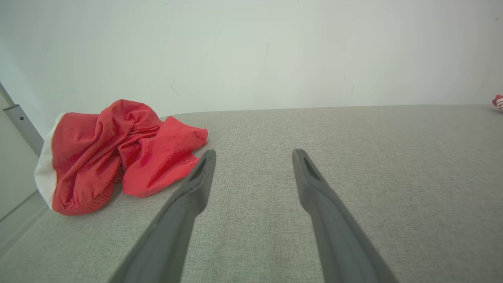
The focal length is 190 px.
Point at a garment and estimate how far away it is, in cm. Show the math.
Pixel: (114, 146)
Opposite edges: (109, 106), (130, 194)
Size in pixels = √((130 − 109)² + (194 − 106)²) = 90 px
True size ≈ 11.9 cm
Distance from the camera = focal length × true size ÷ size in pixels = 190 × 11.9 ÷ 90 = 25.1 cm
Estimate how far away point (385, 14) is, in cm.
50.1
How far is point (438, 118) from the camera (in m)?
0.37
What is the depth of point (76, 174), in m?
0.23
